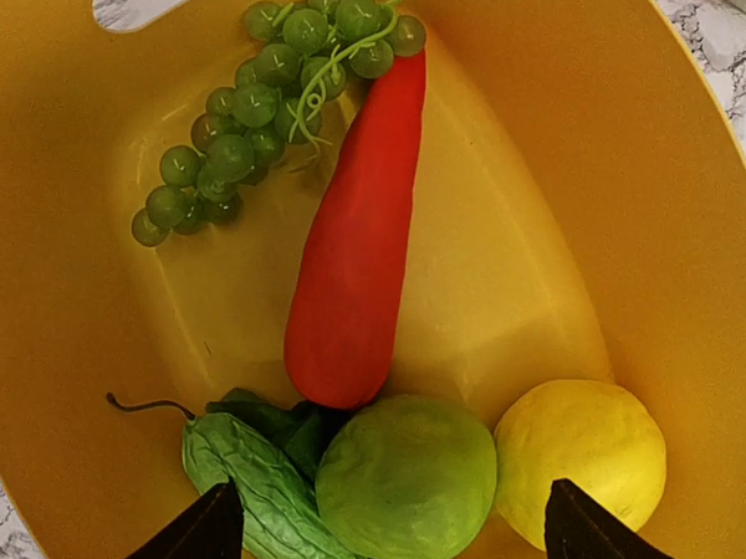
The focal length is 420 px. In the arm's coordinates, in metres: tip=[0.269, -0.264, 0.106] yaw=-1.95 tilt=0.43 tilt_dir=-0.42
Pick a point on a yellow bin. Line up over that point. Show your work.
Yellow bin: at (592, 241)
Spot straight below the gripper: (390, 454)
Gap right in the image ≈ 0.086 m
Gap up in the image ≈ 0.072 m
Image right, in the arm's axes = (cos(yaw), sin(yaw)) = (cos(-1.95), sin(-1.95)) = (-0.370, -0.929)
Image up, in the arm's axes = (-sin(yaw), cos(yaw)) = (0.929, -0.370)
Move = gap right · image right + gap up · image up = 0.086 · (-0.370, -0.929) + 0.072 · (0.929, -0.370) = (0.035, -0.107) m
Target = tip + move = (0.269, -0.264) + (0.035, -0.107) = (0.304, -0.371) m
Length of the move = √(0.035² + (-0.107)²) = 0.113 m
Lined up before moving (within 0.02 m)? 0.113 ≥ 0.02, so no
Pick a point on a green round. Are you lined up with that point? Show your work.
Green round: at (407, 477)
Spot straight below the gripper: (390, 454)
Gap right in the image ≈ 0.005 m
Gap up in the image ≈ -0.007 m
Image right, in the arm's axes = (cos(yaw), sin(yaw)) = (cos(-1.95), sin(-1.95)) = (-0.370, -0.929)
Image up, in the arm's axes = (-sin(yaw), cos(yaw)) = (0.929, -0.370)
Move = gap right · image right + gap up · image up = 0.005 · (-0.370, -0.929) + (-0.007) · (0.929, -0.370) = (-0.008, -0.002) m
Target = tip + move = (0.269, -0.264) + (-0.008, -0.002) = (0.261, -0.266) m
Length of the move = √((-0.008)² + (-0.002)²) = 0.008 m
Lined up (within 0.02 m)? 0.008 < 0.02, so yes
